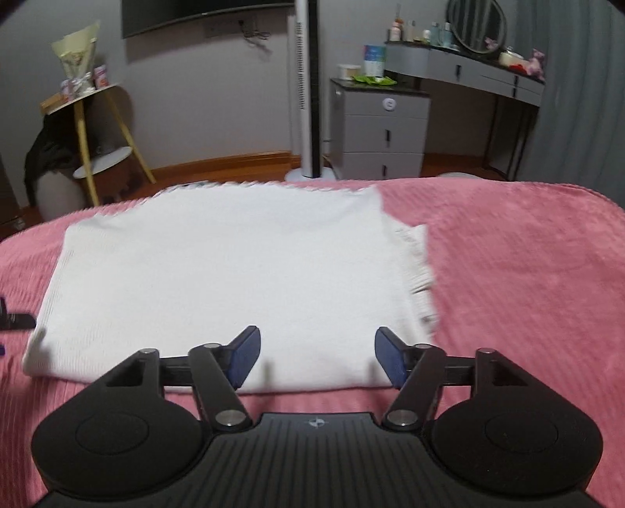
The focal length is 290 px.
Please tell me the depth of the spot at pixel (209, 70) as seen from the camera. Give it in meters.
1.238 m.
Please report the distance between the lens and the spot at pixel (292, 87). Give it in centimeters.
Maybe 136.9 cm.
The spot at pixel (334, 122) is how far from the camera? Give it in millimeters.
Close to 1271 mm.
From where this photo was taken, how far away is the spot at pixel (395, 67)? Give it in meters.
Depth: 1.126 m.
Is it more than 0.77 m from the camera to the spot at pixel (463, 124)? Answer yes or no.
yes
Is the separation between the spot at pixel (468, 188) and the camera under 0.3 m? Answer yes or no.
no
